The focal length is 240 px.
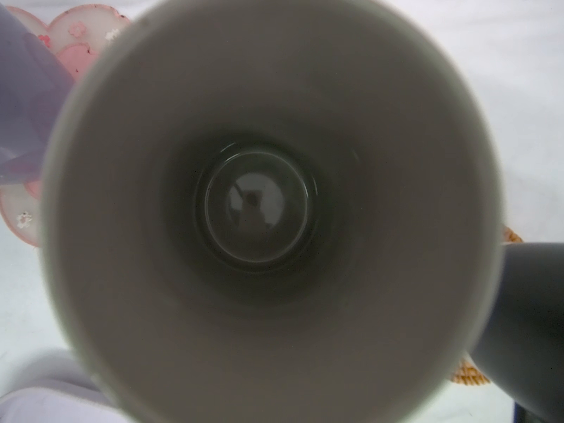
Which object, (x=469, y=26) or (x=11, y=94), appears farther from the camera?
(x=469, y=26)

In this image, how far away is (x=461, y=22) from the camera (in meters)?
0.186

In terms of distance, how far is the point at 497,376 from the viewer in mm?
134

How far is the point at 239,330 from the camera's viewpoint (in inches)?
2.81

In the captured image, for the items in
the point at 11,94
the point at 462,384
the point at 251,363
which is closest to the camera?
the point at 251,363

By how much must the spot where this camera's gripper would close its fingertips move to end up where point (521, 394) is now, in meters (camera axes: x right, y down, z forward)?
(0.118, 0.030, 0.028)

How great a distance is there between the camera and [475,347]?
0.464 feet

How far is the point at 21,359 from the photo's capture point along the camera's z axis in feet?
0.442

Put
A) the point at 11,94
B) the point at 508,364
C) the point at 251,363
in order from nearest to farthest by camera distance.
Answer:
1. the point at 251,363
2. the point at 11,94
3. the point at 508,364

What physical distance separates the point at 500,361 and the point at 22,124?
0.244 meters

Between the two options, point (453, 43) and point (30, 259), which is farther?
point (453, 43)

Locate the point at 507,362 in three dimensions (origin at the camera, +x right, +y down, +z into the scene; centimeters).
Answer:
(10.3, 6.5, 12.5)

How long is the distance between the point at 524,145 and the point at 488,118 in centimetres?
3.2

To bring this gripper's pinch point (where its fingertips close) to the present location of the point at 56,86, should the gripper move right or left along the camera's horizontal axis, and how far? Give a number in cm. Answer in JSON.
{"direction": "left", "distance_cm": 10.4}

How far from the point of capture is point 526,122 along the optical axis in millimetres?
193

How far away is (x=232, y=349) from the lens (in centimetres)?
6.2

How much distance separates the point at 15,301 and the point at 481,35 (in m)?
0.365

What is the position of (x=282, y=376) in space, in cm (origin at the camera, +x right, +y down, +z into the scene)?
(0.0, 3.6, 5.7)

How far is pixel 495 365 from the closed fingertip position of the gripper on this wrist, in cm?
12.2

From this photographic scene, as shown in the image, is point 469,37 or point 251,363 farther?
point 469,37

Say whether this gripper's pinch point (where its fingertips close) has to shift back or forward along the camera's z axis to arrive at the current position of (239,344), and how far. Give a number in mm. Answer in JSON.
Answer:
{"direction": "back", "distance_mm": 32}

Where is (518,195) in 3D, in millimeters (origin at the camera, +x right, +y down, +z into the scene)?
(169, -11, 190)

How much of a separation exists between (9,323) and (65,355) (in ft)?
0.130

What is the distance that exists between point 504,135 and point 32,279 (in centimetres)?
33.8

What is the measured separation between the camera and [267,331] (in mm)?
74

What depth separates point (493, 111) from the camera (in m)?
0.189

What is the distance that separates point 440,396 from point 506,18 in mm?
259
